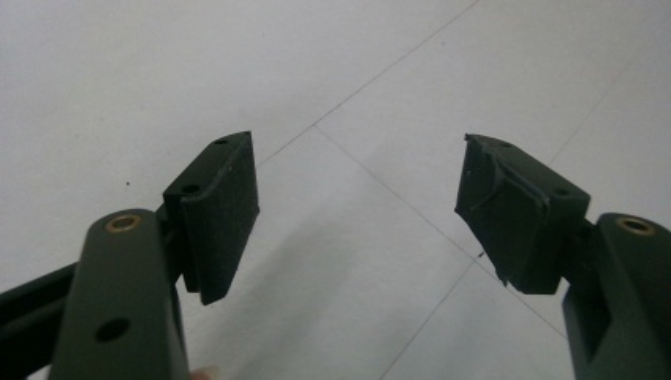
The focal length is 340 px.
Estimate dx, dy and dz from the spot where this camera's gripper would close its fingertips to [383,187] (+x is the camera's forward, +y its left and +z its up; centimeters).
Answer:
(4.0, -1.6, -0.3)

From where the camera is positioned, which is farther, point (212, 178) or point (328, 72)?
point (328, 72)

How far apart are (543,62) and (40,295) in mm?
233

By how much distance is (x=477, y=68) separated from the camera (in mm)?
185

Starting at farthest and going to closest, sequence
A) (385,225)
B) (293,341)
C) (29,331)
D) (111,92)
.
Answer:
1. (111,92)
2. (385,225)
3. (293,341)
4. (29,331)

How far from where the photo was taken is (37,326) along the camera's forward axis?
6.2 centimetres

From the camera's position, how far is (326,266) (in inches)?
5.14

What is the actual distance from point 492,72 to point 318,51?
3.73 inches

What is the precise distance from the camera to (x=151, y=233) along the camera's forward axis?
73 mm

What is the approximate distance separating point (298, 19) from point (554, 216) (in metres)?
0.175

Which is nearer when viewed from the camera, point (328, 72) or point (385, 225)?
point (385, 225)

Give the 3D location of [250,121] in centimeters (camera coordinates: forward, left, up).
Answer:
(16.1, 4.0, 3.2)

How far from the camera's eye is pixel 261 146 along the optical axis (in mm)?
155

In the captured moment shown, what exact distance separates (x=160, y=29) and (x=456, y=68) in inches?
6.38

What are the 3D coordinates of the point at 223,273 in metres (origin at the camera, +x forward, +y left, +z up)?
(0.087, 0.028, -0.021)

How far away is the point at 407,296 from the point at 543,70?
0.492ft

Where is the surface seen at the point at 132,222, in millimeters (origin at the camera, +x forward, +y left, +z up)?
(78, 46, -7)

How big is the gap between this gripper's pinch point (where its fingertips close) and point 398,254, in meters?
0.045

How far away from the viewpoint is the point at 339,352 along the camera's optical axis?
11.7 centimetres

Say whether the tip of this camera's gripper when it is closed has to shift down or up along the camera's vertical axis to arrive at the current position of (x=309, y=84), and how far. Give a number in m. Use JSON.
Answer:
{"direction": "up", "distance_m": 0.049}

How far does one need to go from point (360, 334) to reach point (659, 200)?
5.77 inches

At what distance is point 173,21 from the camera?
19.0 centimetres

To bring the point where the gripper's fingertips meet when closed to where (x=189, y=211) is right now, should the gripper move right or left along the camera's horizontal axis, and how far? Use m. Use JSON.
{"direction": "left", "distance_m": 0.037}

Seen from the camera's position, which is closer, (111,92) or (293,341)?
(293,341)

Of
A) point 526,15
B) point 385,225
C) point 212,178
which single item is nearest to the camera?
point 212,178

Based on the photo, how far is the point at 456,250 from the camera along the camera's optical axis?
0.136 metres

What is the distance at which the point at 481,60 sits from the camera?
18.8cm
